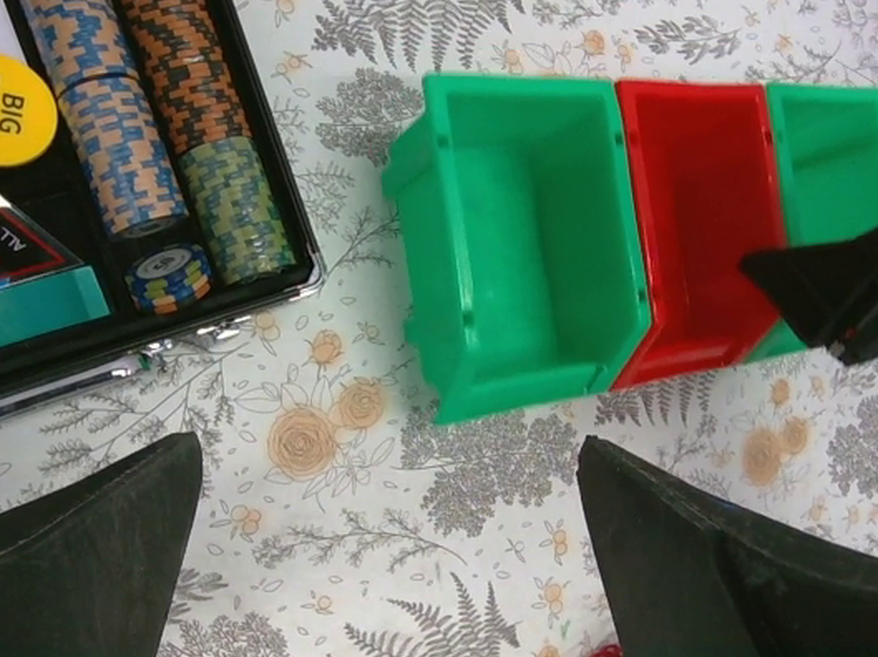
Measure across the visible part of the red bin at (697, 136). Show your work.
Actual span ≈ 17.6 cm
Edges: (699, 368), (702, 84)
Span in the image = √((702 - 699)² + (368 - 84)²) = 284 px
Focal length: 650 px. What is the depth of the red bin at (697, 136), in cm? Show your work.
Distance from the camera = focal length × actual span / span in the image = 650 × 17.6 / 284 = 40.3 cm
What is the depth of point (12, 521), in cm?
9.1
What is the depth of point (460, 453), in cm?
40.7
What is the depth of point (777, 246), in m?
0.407
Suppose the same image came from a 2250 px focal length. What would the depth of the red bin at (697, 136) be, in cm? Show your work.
Distance from the camera = focal length × actual span / span in the image = 2250 × 17.6 / 284 = 139.4 cm
